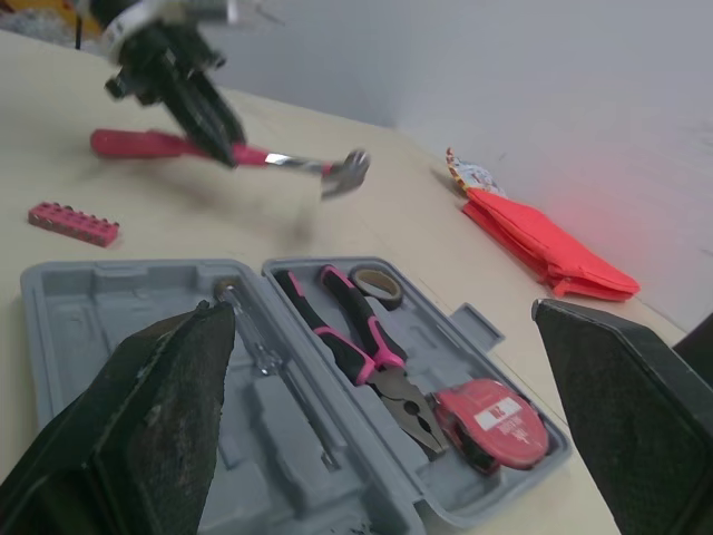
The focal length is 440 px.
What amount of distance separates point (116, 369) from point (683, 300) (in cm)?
72.6

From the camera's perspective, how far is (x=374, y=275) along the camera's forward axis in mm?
342

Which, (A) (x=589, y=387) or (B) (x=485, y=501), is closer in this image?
(A) (x=589, y=387)

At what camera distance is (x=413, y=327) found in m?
0.308

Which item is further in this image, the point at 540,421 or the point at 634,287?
the point at 634,287

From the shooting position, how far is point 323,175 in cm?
36.0

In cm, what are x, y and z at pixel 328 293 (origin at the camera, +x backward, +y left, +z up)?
(-30.3, 1.9, -1.4)

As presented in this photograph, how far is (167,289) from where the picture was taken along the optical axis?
0.804ft

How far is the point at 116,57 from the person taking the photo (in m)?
0.297

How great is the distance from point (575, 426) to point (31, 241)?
283mm

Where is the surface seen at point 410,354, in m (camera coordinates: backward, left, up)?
(-0.277, -0.035, -0.051)

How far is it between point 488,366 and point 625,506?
0.227 m

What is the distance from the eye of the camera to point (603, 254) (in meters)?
0.662

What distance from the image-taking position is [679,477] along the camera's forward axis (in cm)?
5.8

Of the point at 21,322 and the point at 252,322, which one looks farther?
the point at 252,322

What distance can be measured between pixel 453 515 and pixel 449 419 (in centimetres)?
5.7

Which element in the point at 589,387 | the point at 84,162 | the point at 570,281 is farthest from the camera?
the point at 570,281

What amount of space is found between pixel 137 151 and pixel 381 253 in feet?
0.751

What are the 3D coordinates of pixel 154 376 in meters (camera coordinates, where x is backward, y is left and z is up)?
(-0.063, 0.029, -0.015)

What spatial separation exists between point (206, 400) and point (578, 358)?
0.229 feet

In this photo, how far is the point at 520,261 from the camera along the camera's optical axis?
1.802ft

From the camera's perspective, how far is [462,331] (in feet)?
1.005

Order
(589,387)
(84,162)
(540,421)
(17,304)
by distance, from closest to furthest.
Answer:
(589,387) < (17,304) < (540,421) < (84,162)
